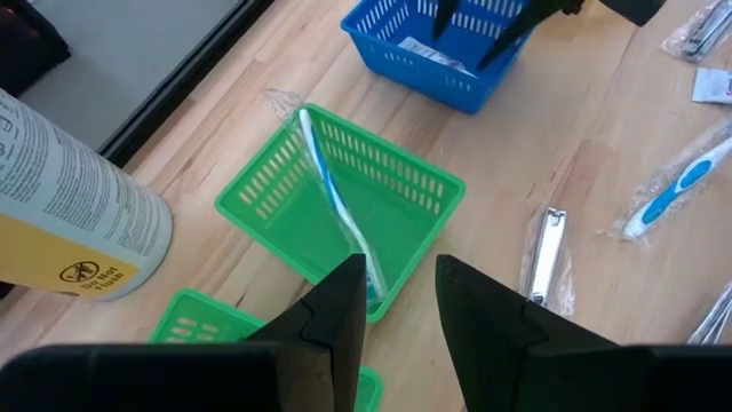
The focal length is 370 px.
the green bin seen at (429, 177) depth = 26.4 cm.
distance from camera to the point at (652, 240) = 27.0 cm.
